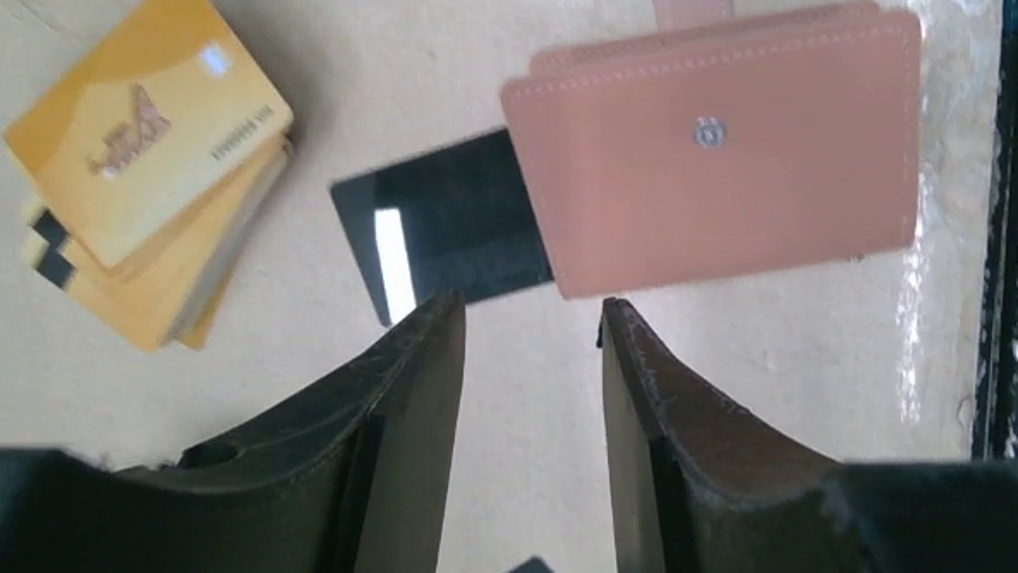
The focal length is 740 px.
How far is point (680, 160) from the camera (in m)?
0.204
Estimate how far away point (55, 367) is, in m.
0.280
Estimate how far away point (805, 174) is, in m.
0.203
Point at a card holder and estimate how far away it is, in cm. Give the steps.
Pixel: (718, 138)
Opposite edges: (525, 182), (916, 118)
Size in pixels = sqrt((916 - 525)^2 + (182 - 118)^2) = 396 px
Real size: about 10.8 cm
Depth = focal length * real size / size in pixels = 740 * 10.8 / 396 = 20.2 cm
